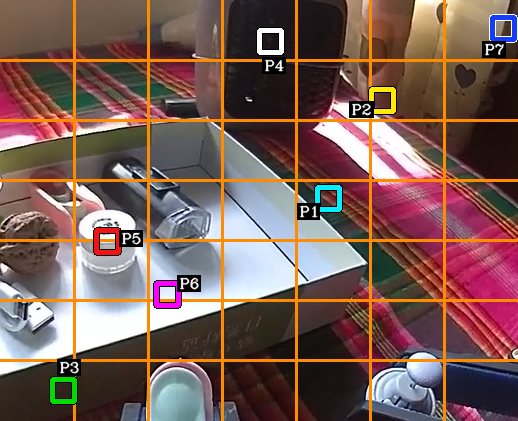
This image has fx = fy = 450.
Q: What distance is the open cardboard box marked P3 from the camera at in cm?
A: 12.5
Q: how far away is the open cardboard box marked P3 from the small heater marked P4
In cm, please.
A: 27.0
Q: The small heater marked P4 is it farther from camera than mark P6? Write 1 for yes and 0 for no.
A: 1
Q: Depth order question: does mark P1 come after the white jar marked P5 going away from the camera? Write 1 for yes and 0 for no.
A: 1
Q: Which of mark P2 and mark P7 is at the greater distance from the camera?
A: mark P7
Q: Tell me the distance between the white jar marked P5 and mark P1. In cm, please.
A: 15.8
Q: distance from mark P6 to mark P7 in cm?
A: 90.3
